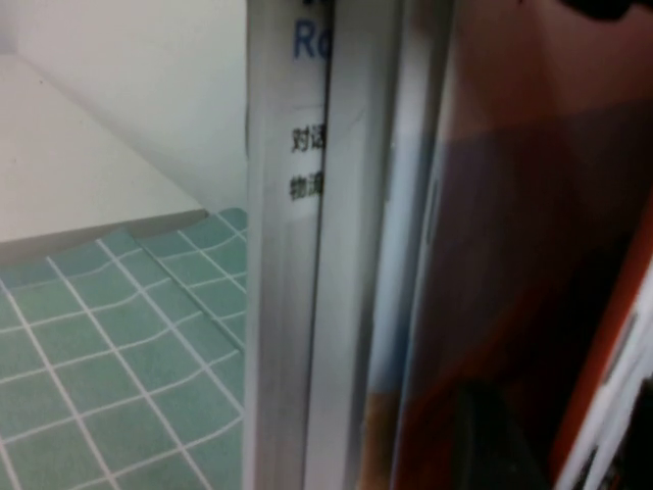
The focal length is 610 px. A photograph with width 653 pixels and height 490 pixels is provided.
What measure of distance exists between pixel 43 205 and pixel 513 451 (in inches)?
22.11

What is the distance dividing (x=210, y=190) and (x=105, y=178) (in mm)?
108

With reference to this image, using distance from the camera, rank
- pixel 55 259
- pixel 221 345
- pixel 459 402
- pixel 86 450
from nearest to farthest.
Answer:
pixel 459 402 < pixel 86 450 < pixel 221 345 < pixel 55 259

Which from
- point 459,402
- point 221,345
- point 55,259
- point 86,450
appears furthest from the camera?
point 55,259

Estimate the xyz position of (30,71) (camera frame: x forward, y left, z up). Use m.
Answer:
(0.921, 0.427, 0.267)

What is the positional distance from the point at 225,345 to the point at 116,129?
452mm

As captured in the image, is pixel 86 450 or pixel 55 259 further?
pixel 55 259

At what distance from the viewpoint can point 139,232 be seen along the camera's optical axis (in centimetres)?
57.2

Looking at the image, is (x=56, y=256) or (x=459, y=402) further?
(x=56, y=256)

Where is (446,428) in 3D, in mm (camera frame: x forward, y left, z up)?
(139, -29, -40)

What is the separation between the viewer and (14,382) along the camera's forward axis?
36.3 cm

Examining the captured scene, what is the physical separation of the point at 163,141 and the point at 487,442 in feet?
2.135

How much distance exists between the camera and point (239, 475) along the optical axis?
0.328 metres

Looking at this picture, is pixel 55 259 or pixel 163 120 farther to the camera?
pixel 163 120

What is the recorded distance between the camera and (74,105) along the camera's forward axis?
0.820 m

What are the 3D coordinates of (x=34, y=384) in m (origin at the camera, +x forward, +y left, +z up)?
(0.365, 0.167, -0.078)

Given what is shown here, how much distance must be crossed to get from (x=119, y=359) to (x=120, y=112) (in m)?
0.445

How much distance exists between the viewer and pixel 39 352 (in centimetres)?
38.9

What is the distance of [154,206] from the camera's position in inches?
23.70

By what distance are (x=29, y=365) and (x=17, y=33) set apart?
771mm

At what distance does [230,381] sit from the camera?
0.390 meters

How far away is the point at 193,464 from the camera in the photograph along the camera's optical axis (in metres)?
0.329

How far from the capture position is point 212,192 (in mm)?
639
